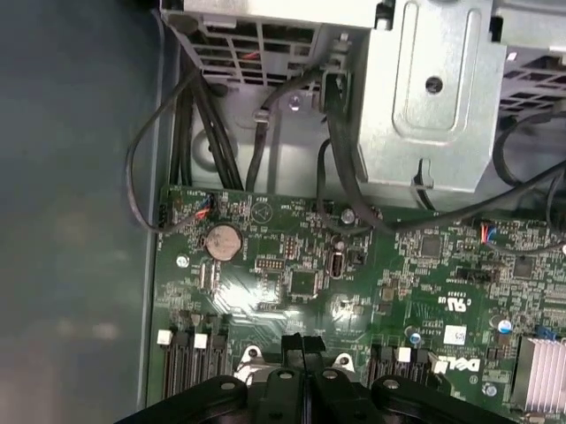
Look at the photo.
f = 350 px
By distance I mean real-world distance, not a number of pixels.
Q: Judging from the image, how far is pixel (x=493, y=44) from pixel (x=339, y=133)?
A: 0.061 m
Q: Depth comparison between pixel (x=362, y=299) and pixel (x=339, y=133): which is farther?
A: Pixel (x=362, y=299)
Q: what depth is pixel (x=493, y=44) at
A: 0.120 m
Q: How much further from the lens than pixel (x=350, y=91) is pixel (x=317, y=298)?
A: 0.078 m
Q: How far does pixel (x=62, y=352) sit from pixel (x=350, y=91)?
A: 0.143 m
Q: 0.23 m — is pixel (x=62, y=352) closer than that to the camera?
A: Yep
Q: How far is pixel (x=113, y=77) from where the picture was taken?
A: 0.140 m
